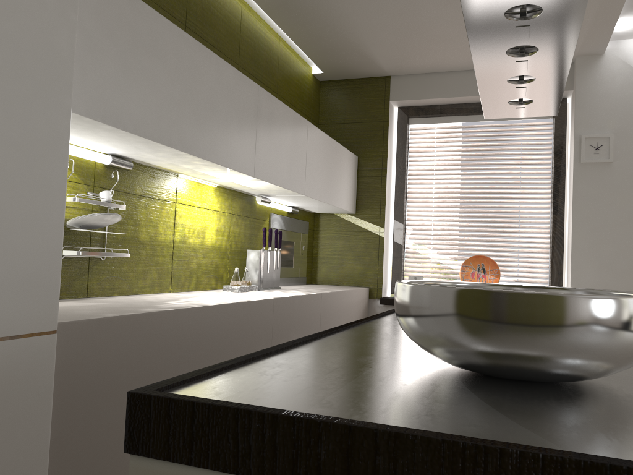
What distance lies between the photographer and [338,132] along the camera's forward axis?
166 inches

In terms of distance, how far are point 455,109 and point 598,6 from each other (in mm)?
1299

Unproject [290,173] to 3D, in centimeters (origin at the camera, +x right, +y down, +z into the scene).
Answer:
(-14, -34, 293)

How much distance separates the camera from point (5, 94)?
114 centimetres

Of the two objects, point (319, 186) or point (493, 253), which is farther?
point (493, 253)

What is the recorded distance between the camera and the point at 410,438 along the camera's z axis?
1.30ft

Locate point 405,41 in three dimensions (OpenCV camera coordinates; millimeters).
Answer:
(563, -1234, 3456)

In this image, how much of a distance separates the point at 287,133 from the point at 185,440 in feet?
8.24

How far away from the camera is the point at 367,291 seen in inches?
158

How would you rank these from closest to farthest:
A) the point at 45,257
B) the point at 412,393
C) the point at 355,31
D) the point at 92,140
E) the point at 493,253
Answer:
the point at 412,393
the point at 45,257
the point at 92,140
the point at 355,31
the point at 493,253

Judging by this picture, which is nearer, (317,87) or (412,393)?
(412,393)

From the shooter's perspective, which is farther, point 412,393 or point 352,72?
point 352,72

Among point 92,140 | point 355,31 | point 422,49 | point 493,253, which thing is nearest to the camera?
point 92,140

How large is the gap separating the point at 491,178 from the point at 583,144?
676mm

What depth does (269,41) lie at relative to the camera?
340 cm

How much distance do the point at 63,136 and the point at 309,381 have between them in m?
1.01

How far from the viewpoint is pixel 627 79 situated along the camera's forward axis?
11.4 feet

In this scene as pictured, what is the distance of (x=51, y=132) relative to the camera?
49.6 inches

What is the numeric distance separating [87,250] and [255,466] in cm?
177

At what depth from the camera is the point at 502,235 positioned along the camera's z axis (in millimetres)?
3951

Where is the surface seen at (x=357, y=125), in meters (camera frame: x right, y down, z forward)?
(0.31, -0.85, 4.17)

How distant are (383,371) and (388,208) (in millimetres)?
3559

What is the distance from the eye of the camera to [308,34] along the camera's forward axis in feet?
11.2
